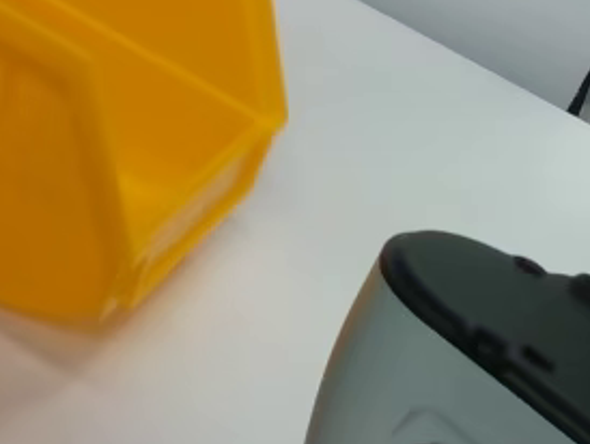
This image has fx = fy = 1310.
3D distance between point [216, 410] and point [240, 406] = 1.1 centimeters
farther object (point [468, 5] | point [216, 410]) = point [468, 5]
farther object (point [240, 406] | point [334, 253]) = point [334, 253]
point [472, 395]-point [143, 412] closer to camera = point [472, 395]
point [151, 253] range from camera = 46.1 centimeters
